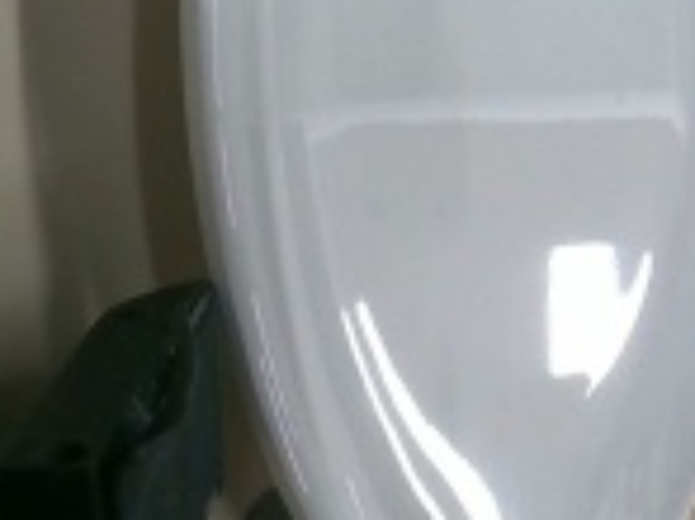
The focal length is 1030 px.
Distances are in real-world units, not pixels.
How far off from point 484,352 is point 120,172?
0.09 meters

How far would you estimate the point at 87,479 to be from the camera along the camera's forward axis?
6.6 centimetres

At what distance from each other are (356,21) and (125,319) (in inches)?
2.29

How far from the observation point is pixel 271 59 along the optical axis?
0.358 feet

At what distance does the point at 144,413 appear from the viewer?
0.07 m

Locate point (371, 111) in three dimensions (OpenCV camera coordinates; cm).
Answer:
(0.3, -1.9, 13.6)

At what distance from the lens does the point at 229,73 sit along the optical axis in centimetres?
9.7

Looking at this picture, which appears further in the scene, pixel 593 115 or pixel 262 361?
pixel 593 115

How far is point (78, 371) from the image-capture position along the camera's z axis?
0.08 meters

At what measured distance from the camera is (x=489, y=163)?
170mm

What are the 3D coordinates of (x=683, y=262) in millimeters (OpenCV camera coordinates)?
(75, 1, 225)

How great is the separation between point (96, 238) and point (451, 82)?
8.1 cm

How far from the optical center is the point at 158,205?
10.1 cm

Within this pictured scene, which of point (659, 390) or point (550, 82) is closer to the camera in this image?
point (550, 82)

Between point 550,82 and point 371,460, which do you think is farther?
point 550,82

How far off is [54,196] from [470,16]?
0.295ft

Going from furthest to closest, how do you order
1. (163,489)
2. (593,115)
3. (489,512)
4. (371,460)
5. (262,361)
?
(593,115), (489,512), (371,460), (262,361), (163,489)

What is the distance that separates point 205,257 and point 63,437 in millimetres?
33

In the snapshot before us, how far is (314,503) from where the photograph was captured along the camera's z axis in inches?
4.61

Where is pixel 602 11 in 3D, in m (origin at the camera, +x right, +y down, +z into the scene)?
(0.050, -0.048, 0.198)

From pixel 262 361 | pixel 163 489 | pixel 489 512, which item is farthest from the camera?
pixel 489 512

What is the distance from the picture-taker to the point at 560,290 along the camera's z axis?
19.0 centimetres

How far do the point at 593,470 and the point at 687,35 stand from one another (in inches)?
3.87
